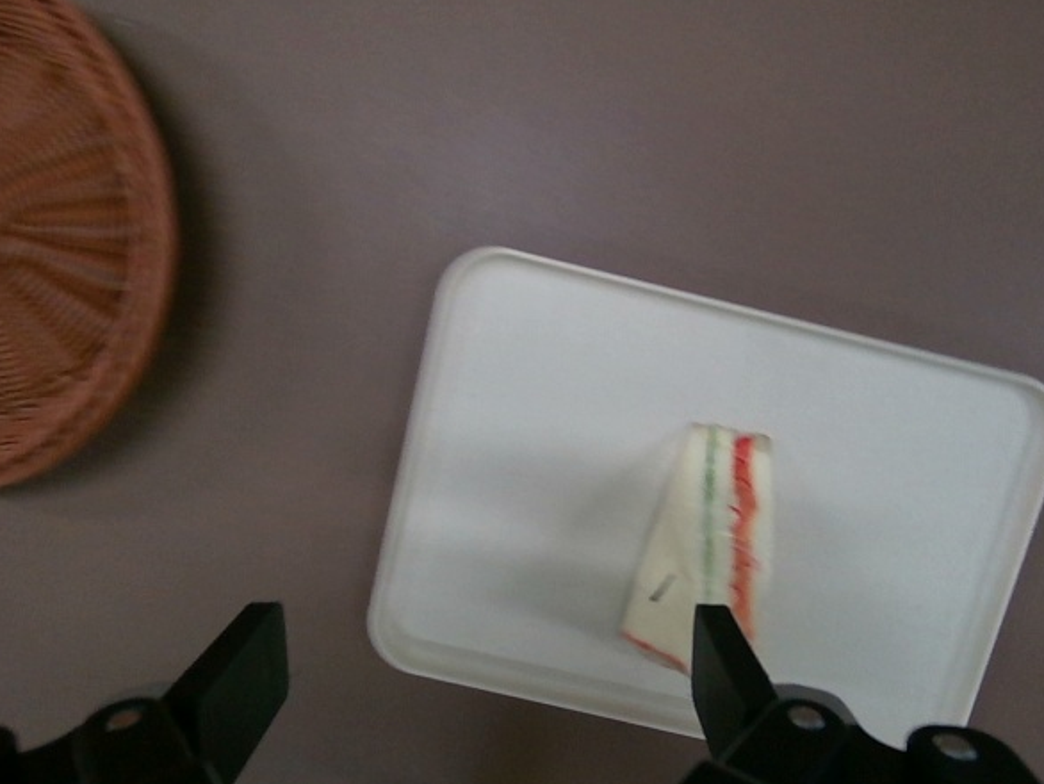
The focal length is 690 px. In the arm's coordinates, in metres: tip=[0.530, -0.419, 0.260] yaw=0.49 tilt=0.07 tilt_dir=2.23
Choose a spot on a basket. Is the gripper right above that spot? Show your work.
Basket: pixel (72, 200)
Going straight down, the gripper lands at: (529, 439)
Error right in the image ≈ -0.256 m
Error up in the image ≈ 0.141 m
Image right, in the arm's axes = (cos(yaw), sin(yaw)) = (cos(0.49), sin(0.49)) = (0.882, 0.471)
Image up, in the arm's axes = (-sin(yaw), cos(yaw)) = (-0.471, 0.882)
Move = error right × image right + error up × image up = -0.256 × (0.882, 0.471) + 0.141 × (-0.471, 0.882) = (-0.292, 0.004) m
Goal = tip + move = (0.530, -0.419) + (-0.292, 0.004) = (0.238, -0.415) m
Distance to move = √((-0.292)² + 0.004²) = 0.292 m
Lined up (within 0.02 m)? 0.292 ≥ 0.02, so no
